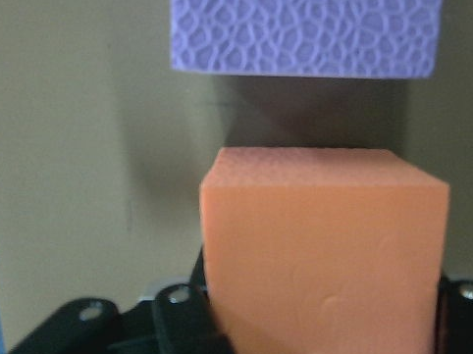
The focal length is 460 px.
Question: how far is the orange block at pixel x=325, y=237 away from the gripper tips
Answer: Close to 0.057 metres.

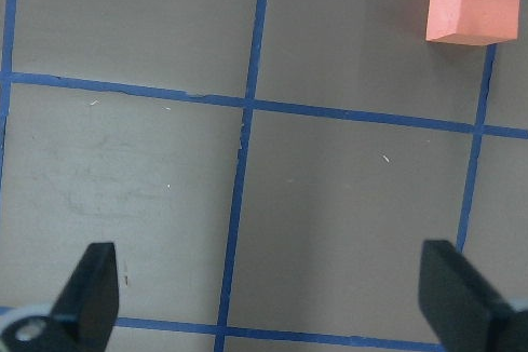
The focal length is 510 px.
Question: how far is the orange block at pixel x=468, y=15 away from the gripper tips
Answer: Close to 0.378 metres.

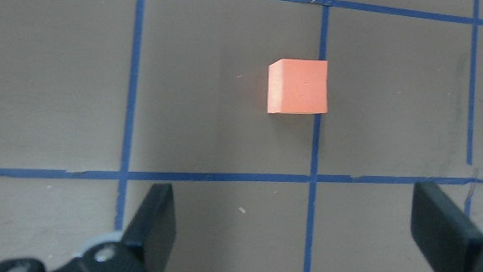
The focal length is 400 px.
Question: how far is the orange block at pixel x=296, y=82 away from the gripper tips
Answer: Close to 0.311 metres.

